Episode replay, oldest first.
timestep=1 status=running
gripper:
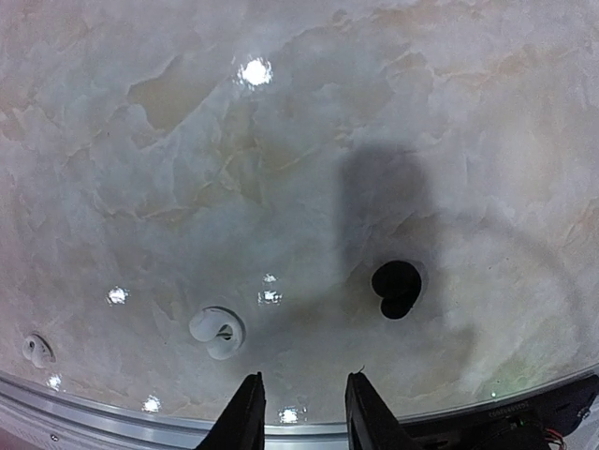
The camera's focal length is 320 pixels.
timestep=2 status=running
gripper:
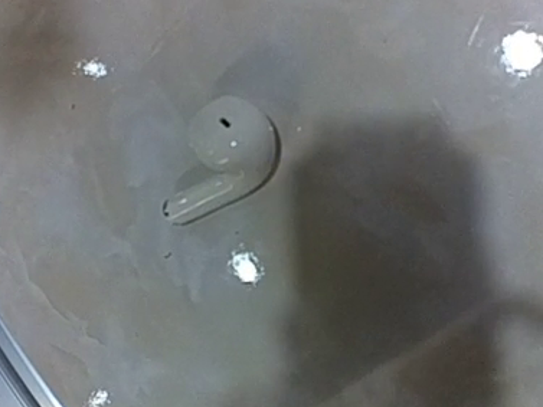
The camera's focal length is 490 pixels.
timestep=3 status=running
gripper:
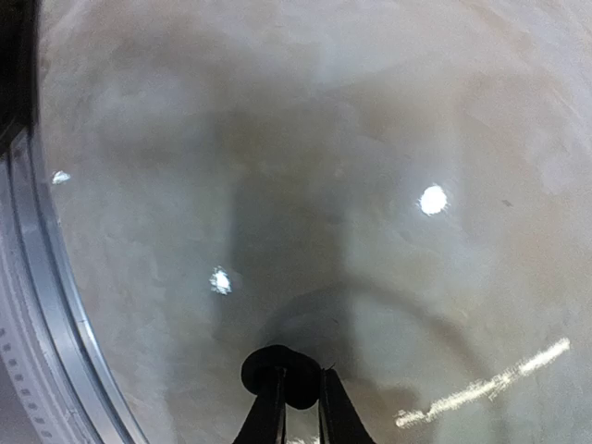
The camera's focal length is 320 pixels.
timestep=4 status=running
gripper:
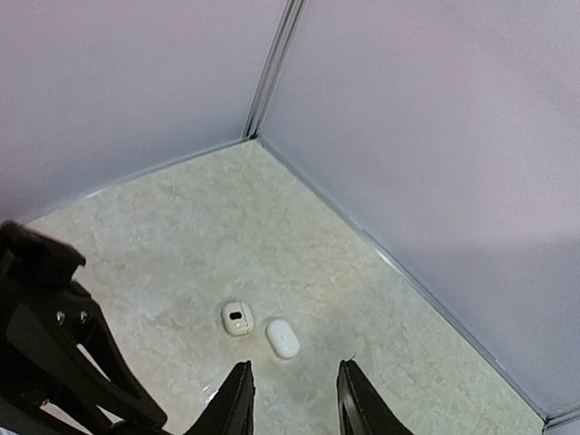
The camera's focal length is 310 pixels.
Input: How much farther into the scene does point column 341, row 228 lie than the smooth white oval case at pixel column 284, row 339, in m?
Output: approx. 0.245 m
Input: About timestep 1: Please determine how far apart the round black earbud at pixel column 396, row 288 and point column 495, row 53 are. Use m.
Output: approx. 0.117 m
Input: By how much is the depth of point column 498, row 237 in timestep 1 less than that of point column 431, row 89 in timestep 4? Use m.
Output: 0.368 m
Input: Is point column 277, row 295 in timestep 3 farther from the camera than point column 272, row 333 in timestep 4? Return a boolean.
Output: false
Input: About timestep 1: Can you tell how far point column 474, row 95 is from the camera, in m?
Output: approx. 0.117 m
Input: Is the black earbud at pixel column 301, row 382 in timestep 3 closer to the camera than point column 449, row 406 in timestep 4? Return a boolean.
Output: true
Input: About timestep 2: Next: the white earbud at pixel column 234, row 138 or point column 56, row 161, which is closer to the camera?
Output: the white earbud at pixel column 234, row 138
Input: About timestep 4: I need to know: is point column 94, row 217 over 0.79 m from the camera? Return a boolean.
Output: false
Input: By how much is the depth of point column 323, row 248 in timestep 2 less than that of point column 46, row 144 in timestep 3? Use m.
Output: 0.029 m
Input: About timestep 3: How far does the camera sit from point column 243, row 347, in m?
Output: approx. 0.105 m
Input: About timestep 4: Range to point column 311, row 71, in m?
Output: approx. 0.659 m
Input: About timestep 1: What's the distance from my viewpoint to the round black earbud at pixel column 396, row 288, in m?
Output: approx. 0.137 m
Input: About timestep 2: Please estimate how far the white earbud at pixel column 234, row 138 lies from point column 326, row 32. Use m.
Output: approx. 0.028 m
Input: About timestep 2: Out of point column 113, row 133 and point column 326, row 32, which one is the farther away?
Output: point column 113, row 133
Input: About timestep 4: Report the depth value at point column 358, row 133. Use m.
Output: approx. 0.645 m
